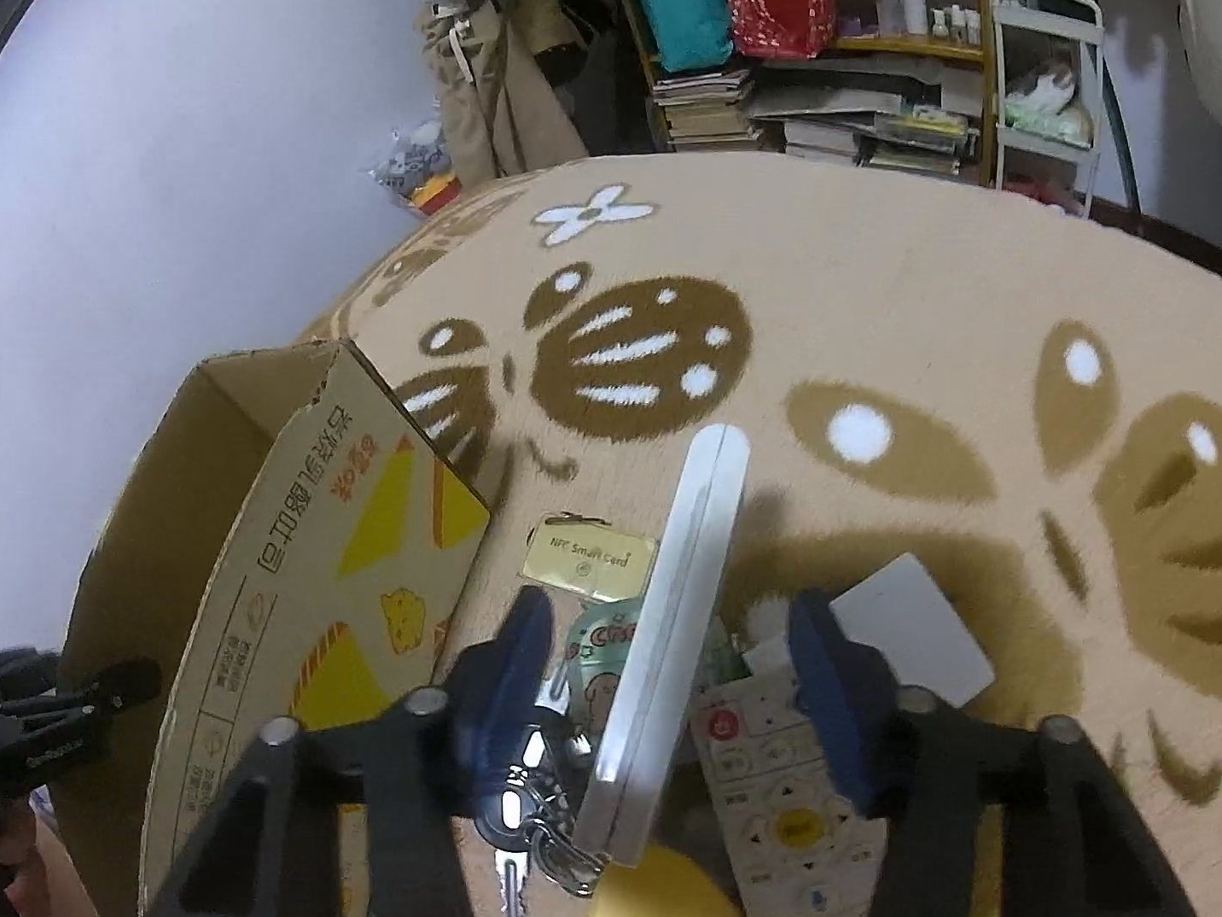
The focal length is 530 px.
(1) Hey, how wide's the long white remote in mm?
Solution: 14
(2) please estimate depth for the long white remote
Measure in mm.
Solution: 109
